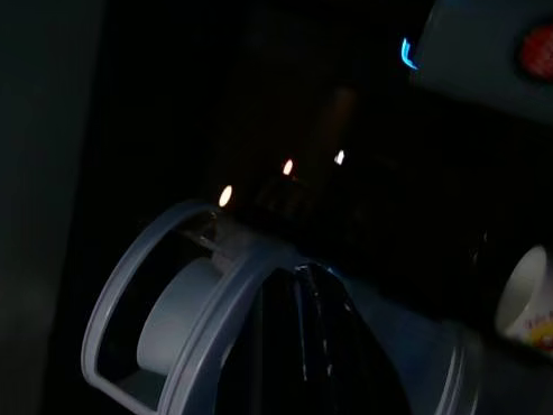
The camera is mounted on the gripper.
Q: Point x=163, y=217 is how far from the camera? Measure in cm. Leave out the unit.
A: 43.3
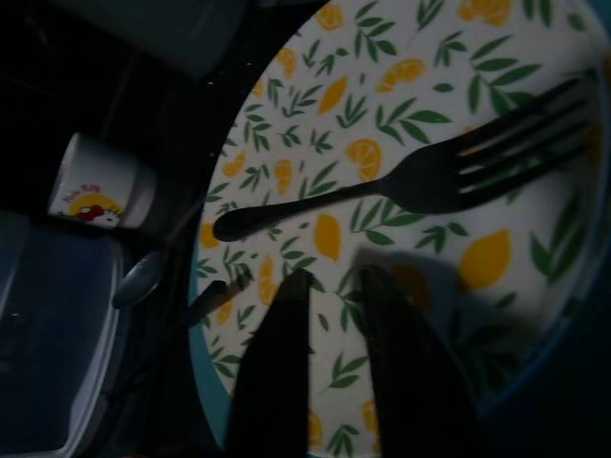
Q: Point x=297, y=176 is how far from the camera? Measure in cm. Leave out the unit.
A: 18.1
